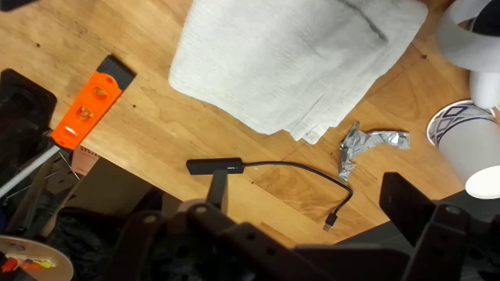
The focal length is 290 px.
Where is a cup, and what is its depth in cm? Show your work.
Location: (462, 127)
Edges: (463, 100), (463, 182)
Size in pixels = 182 − 100 = 82 px
Real size ≈ 9.8 cm
Depth = focal length × real size / size in pixels = 290 × 9.8 / 82 = 34.7 cm
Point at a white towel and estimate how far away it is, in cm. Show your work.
Location: (282, 59)
Edges: (170, 72), (385, 72)
Size in pixels = 385 − 170 = 215 px
Real size ≈ 25.3 cm
Depth = focal length × real size / size in pixels = 290 × 25.3 / 215 = 34.1 cm
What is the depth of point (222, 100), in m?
0.382
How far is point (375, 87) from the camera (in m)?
0.344
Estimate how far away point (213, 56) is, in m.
0.339
